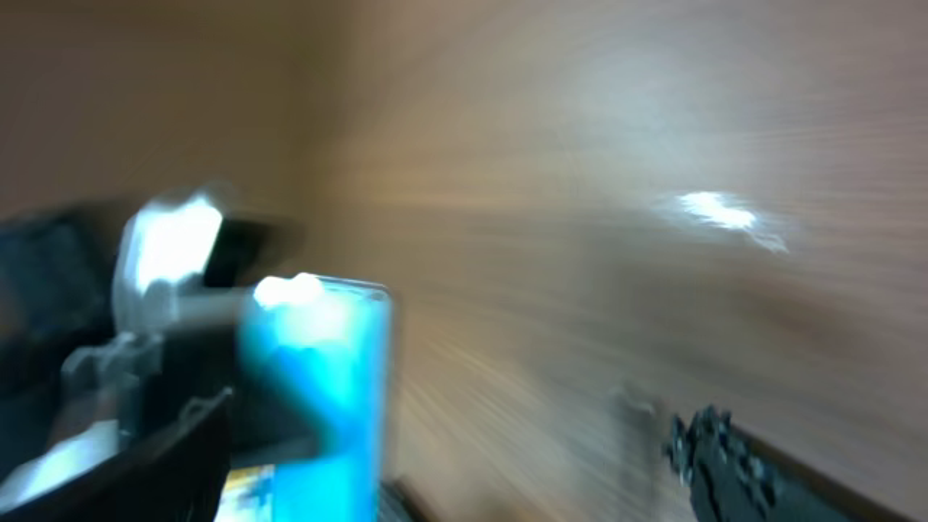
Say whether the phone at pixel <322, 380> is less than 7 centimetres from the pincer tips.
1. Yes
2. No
2

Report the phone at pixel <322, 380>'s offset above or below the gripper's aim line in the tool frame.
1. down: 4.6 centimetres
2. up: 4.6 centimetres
1

